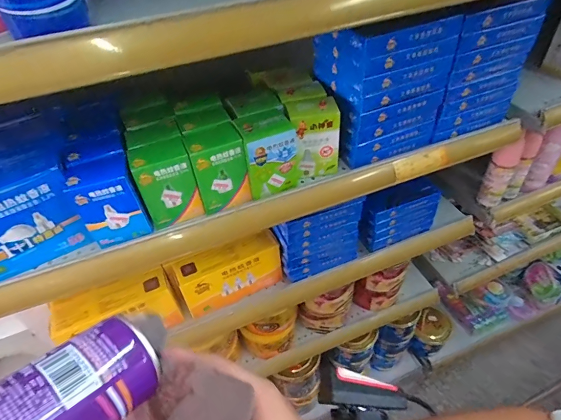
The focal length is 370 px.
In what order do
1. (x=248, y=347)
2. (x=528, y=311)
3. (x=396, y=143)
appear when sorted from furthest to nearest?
(x=528, y=311), (x=248, y=347), (x=396, y=143)

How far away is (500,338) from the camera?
4.692 ft

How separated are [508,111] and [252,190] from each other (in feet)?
1.502

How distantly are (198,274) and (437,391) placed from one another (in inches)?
48.07

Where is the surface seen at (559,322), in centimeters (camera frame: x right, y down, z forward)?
(104.8, 42.4, 139.6)

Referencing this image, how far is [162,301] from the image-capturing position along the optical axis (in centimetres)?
60.6

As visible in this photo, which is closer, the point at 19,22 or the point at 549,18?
the point at 19,22

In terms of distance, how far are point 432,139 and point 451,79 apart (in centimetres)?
9.5

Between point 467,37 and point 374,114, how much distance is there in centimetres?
14.2

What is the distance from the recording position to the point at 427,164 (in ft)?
1.827

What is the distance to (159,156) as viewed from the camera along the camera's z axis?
1.427 ft

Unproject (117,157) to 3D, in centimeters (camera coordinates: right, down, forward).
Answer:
(-19.2, -6.2, 43.8)

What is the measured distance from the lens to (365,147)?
1.739 feet

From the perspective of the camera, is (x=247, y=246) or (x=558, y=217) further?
(x=558, y=217)

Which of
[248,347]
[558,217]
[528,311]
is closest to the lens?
[248,347]

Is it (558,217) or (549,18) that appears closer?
(549,18)

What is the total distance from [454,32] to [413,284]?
770 millimetres

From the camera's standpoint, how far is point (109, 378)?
234mm

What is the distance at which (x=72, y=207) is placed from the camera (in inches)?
16.69

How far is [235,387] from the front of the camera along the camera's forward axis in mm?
250

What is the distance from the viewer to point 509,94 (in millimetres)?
588

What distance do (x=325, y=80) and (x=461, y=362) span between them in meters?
1.323

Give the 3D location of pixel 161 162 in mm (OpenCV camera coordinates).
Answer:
(-138, -55, 432)
